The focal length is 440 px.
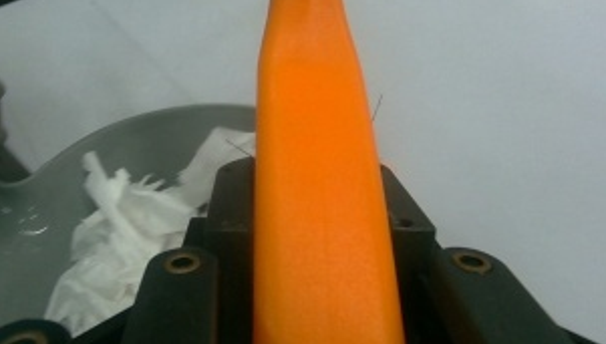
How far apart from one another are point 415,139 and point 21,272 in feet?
0.641

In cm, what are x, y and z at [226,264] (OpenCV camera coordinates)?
(-1.4, 1.7, 7.8)

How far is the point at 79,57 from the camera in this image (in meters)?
0.289

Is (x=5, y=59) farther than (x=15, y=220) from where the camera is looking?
Yes

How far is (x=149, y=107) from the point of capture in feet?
0.844

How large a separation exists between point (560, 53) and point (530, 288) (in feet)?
0.527

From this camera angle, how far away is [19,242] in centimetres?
17.1

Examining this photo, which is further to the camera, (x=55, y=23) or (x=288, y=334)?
(x=55, y=23)

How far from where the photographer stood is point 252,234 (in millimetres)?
78

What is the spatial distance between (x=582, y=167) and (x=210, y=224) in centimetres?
21.0

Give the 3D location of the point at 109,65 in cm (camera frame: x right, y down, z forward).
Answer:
(-13.0, -7.2, 28.3)

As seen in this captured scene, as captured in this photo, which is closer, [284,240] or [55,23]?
[284,240]

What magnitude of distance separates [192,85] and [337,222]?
0.216 m

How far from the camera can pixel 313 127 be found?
0.087 meters

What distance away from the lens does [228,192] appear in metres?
0.091

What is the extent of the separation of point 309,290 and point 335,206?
16 millimetres

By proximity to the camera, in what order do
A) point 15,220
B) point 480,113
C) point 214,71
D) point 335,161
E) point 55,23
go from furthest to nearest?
point 55,23 > point 214,71 > point 480,113 > point 15,220 > point 335,161

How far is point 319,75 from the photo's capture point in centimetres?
9.4

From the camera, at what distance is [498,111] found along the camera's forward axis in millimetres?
248

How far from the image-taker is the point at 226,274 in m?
0.078

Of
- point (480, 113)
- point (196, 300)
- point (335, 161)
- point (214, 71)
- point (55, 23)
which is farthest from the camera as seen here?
point (55, 23)

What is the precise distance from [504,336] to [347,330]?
2.1 cm

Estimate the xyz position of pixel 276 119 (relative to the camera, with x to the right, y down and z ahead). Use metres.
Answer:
(-0.005, -0.010, 0.088)
